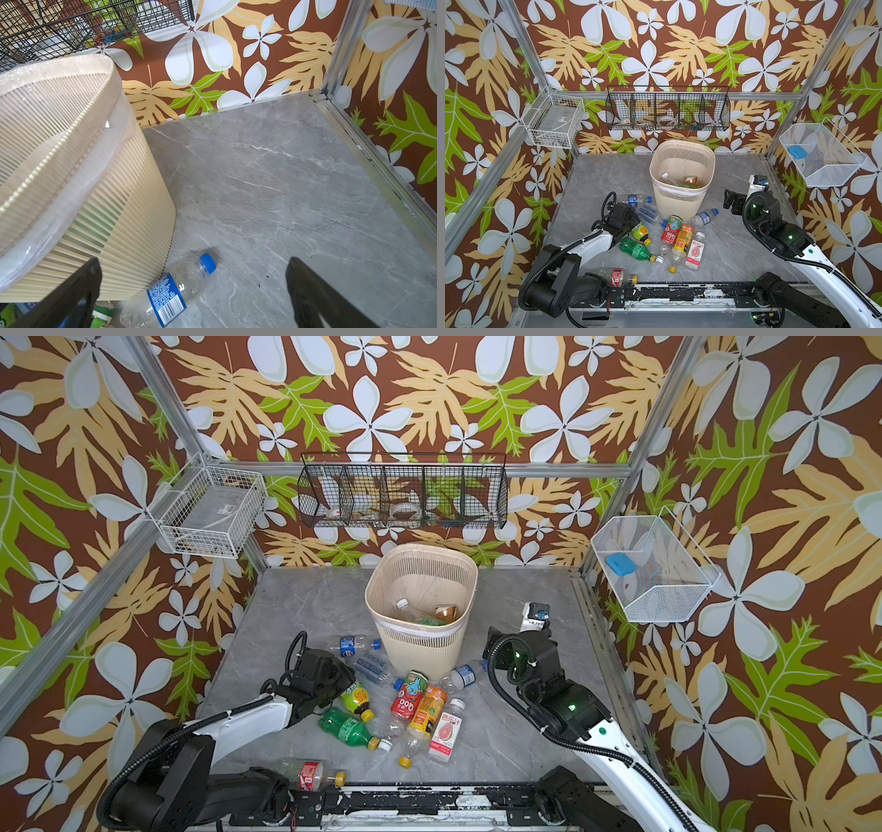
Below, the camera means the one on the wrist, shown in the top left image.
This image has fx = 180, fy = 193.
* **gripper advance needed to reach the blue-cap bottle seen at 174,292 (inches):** 4.0
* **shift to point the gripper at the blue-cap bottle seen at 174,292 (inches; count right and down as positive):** [-0.9, 7.7]
